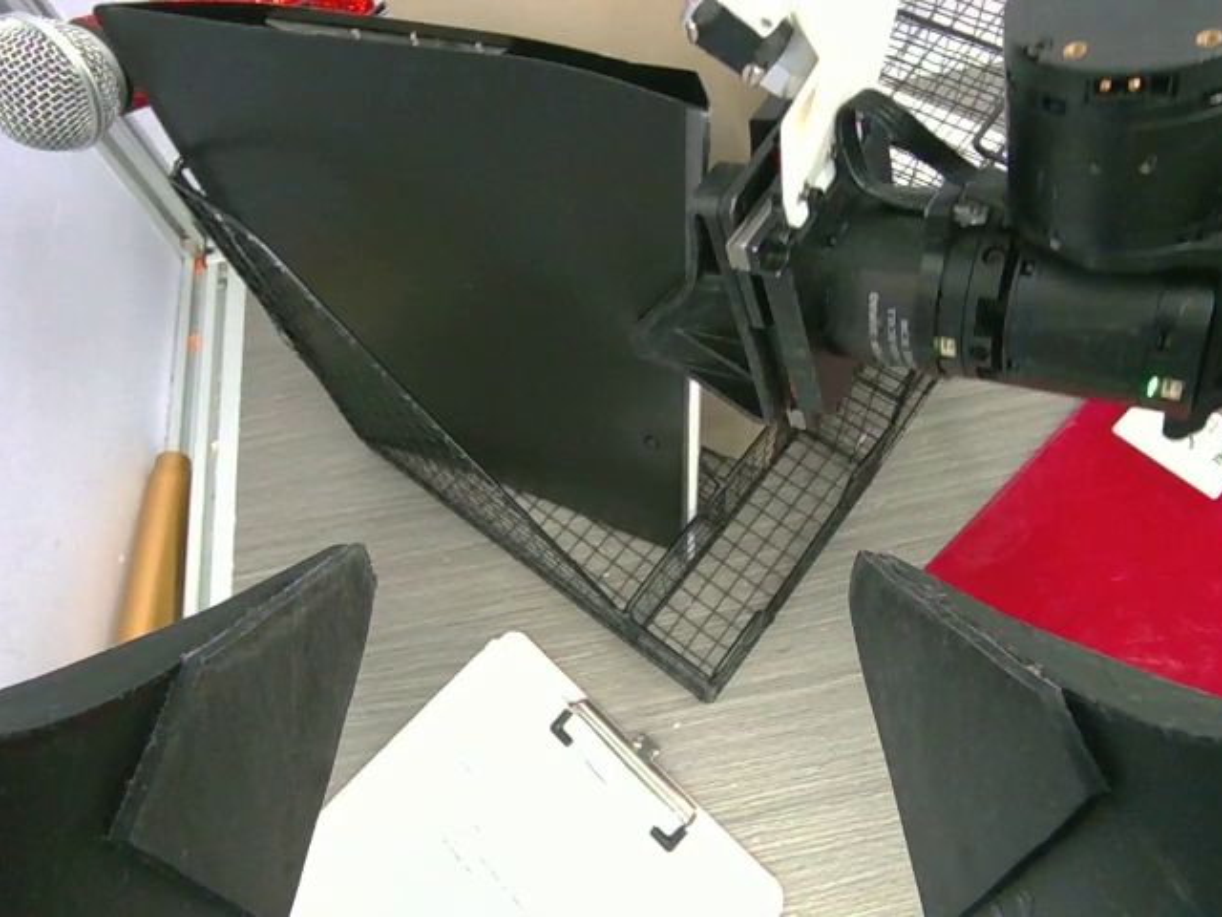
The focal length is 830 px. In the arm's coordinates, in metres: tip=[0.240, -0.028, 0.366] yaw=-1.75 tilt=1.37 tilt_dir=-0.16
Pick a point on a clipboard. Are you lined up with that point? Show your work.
Clipboard: pixel (512, 816)
Going straight down, the gripper lands at: (668, 792)
Error right in the picture ~ -0.087 m
Error up in the picture ~ -0.012 m
Picture right, in the arm's axes = (cos(yaw), sin(yaw)) = (cos(-1.75), sin(-1.75)) = (-0.178, -0.984)
Picture up, in the arm's axes = (-sin(yaw), cos(yaw)) = (0.984, -0.178)
Move = error right * picture right + error up * picture up = -0.087 * (-0.178, -0.984) + (-0.012) * (0.984, -0.178) = (0.004, 0.088) m
New position = tip + move = (0.240, -0.028) + (0.004, 0.088) = (0.244, 0.060) m
Distance to move = sqrt(0.004**2 + 0.088**2) = 0.088 m
Lined up (within 0.02 m)? 0.088 >= 0.02, so no
